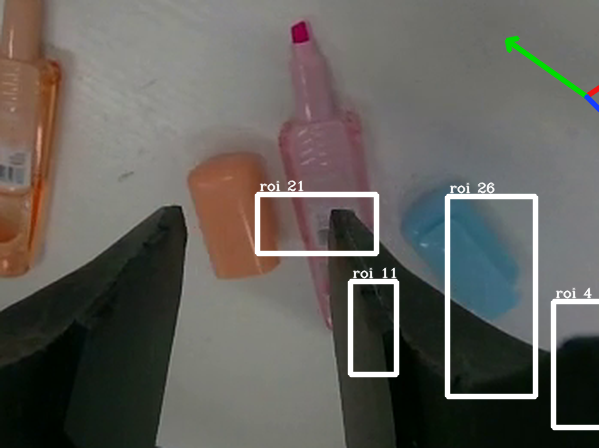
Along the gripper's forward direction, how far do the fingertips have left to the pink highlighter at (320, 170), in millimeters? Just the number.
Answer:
51
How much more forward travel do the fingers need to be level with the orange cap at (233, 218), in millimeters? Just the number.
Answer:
42
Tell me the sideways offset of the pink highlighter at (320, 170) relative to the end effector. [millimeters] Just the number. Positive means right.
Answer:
+19
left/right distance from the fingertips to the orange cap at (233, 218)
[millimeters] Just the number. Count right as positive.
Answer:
-9
